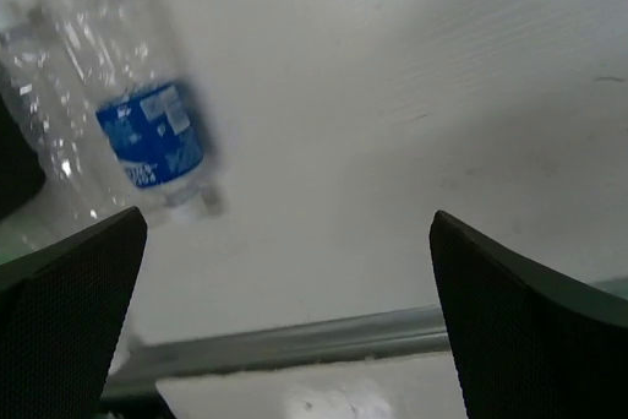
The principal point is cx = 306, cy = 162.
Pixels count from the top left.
In the camera's frame, with x right, y down, z forward, what is the (x, y, z) position of the bottle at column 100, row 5 in centimetres? -16.8, -12.9, 39.0
How many centimetres is the white-blue label from the camera along each axis? The axes are x right, y down, z forward; give signed x, y, z. -11.3, -1.9, 35.3
